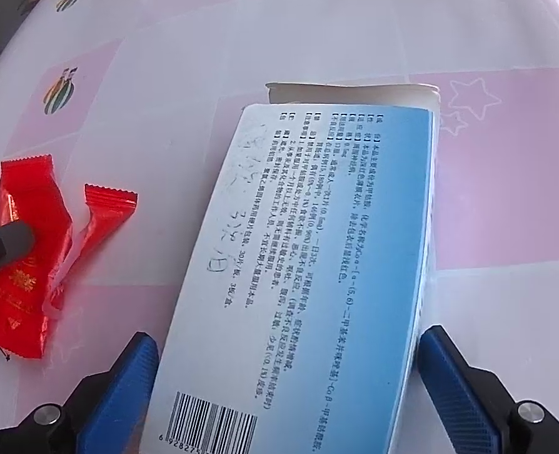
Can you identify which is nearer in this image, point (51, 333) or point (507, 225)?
point (507, 225)

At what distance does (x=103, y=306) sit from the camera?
0.153 meters

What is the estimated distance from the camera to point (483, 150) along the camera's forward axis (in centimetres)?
13.4

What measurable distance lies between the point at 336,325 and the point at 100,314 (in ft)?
0.357

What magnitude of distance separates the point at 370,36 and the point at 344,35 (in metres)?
0.014

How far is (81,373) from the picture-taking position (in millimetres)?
142

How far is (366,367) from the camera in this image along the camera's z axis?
0.088m

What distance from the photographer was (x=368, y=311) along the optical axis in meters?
0.094

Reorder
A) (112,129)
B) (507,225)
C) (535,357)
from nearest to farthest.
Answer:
(535,357) < (507,225) < (112,129)

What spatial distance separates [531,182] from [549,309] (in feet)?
0.159

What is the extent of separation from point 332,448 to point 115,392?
54 millimetres

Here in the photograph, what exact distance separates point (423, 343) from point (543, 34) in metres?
0.174

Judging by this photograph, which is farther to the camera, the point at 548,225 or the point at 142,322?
the point at 142,322

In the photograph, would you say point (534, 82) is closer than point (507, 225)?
No

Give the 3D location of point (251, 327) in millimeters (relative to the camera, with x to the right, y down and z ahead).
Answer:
(-8, 27, 101)

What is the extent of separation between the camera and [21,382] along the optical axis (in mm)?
149

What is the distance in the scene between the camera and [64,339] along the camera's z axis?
15.2 cm

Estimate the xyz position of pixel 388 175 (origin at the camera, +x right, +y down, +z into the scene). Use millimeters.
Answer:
(32, -15, 110)

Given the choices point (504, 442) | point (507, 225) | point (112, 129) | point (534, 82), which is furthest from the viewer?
point (112, 129)

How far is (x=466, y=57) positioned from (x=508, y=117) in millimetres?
41

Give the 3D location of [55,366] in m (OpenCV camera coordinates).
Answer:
(-0.103, 0.063, 0.147)

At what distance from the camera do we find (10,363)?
156 millimetres

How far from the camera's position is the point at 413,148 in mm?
112
